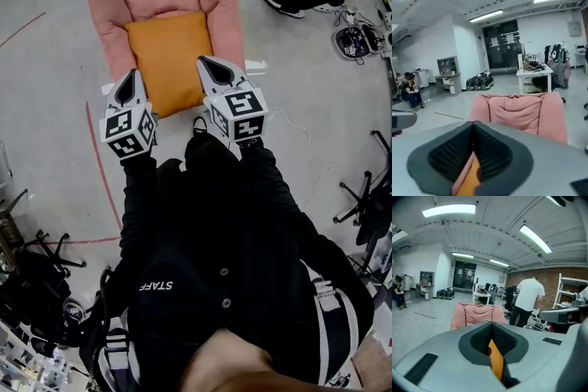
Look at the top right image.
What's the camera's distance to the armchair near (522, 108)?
~2.4 feet
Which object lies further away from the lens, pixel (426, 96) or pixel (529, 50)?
pixel (529, 50)
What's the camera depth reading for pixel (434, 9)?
~6.7 feet
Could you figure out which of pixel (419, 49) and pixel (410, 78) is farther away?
pixel (419, 49)
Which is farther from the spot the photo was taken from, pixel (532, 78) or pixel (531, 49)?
pixel (531, 49)
